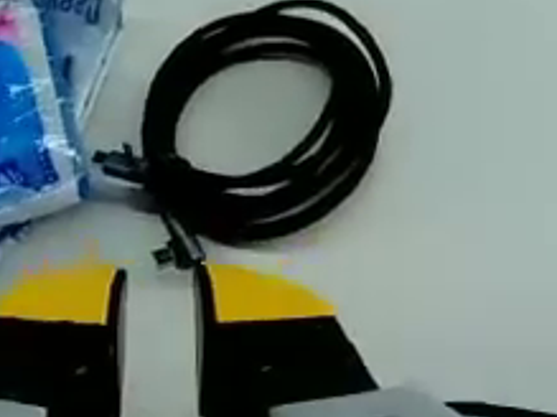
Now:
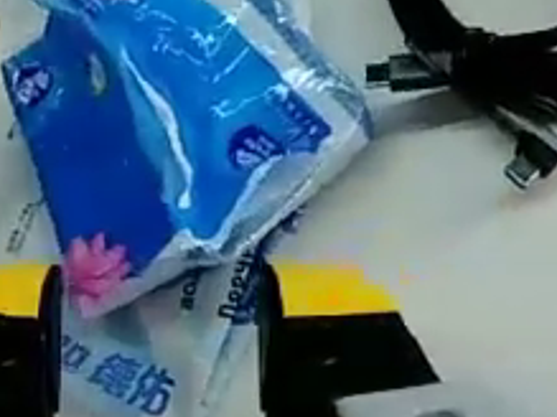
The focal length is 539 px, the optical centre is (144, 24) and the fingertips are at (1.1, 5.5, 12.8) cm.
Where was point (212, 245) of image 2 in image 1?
out of view
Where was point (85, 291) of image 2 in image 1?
out of view
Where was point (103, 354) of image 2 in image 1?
out of view
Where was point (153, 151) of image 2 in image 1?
out of view
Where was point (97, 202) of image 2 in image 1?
out of view
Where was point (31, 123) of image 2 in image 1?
out of view
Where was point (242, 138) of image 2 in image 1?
[6, 166]
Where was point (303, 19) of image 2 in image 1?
[80, 104]
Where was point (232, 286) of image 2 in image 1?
out of view
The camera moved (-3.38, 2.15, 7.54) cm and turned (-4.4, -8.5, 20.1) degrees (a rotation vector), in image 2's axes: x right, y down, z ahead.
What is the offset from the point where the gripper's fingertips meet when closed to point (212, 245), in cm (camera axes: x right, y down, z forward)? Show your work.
Same point in image 1: out of view, so can't triangulate
Estimated depth: about 11.8 cm
Right of the camera: about 1.6 cm
Down from the camera: about 5.2 cm
From the fingertips = (right, down, depth) - fingertips = (1.6, 5.2, 11.8) - (1.1, 5.5, 12.8) = (0.5, -0.3, -1.0) cm
Would closing now pinch that exact spot? yes
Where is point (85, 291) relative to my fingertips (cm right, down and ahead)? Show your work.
Same point in image 1: out of view, so can't triangulate
Estimated depth: about 15.4 cm
Right of the camera: about -1.9 cm
Down from the camera: about 8.4 cm
From the fingertips = (right, down, depth) - fingertips = (-1.9, 8.4, 15.4) - (1.1, 5.5, 12.8) = (-3.0, 2.9, 2.6) cm
Would closing now pinch that exact spot? no
